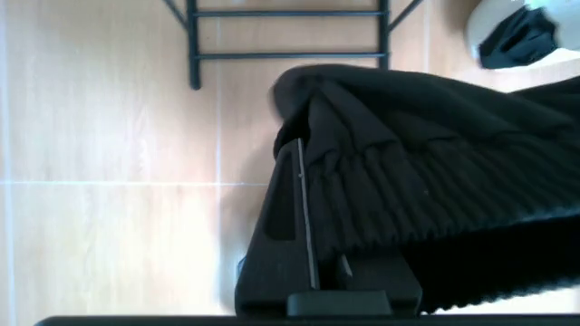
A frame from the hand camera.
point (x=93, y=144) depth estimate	114.3 cm
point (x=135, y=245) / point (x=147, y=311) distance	26.4 cm
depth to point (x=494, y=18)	97.9 cm
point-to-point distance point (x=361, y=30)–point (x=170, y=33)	74.4 cm
